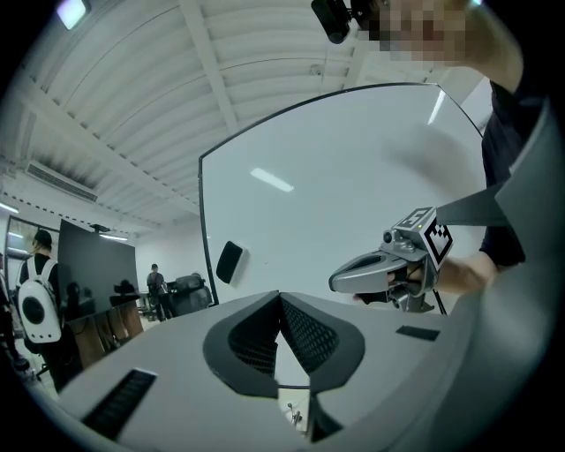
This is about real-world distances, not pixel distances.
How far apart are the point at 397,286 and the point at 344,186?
23.8 centimetres

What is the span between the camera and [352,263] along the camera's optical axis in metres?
0.192

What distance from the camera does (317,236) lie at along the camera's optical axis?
30.5 centimetres

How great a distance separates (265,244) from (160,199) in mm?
3534

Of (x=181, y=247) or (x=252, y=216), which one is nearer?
(x=252, y=216)

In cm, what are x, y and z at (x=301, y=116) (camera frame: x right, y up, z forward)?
(6.7, 35.6, 36.9)

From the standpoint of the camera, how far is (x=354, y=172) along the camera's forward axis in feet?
0.977

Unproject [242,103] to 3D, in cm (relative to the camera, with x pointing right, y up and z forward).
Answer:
(-46.3, 143.0, 124.1)

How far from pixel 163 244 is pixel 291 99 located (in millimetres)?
4885

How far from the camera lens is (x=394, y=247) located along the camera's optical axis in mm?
171

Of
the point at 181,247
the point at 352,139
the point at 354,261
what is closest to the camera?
the point at 354,261

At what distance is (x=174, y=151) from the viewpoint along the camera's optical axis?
1.520 m

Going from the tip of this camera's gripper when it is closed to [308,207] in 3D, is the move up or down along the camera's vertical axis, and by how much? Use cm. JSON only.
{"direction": "up", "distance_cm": 9.1}

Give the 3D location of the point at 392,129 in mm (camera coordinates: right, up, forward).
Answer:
(329, 279, 276)

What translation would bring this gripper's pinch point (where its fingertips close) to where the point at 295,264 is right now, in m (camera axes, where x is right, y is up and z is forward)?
(0.026, -0.046, 0.202)

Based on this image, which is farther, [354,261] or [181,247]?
[181,247]

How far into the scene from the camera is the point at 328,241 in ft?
0.971

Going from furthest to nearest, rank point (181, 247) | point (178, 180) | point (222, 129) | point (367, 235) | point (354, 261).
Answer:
point (181, 247) → point (178, 180) → point (222, 129) → point (367, 235) → point (354, 261)

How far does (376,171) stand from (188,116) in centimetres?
196.5

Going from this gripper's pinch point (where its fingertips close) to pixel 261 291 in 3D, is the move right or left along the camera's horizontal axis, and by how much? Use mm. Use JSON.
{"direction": "left", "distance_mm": 59}

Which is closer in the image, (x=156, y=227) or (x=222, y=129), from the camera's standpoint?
(x=222, y=129)

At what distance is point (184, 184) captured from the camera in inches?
90.96

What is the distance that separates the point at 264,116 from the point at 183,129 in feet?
3.545

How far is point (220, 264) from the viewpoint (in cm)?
33.8

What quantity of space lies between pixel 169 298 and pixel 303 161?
1449 millimetres

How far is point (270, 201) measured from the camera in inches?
13.94

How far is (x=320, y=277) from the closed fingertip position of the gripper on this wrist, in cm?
21.1
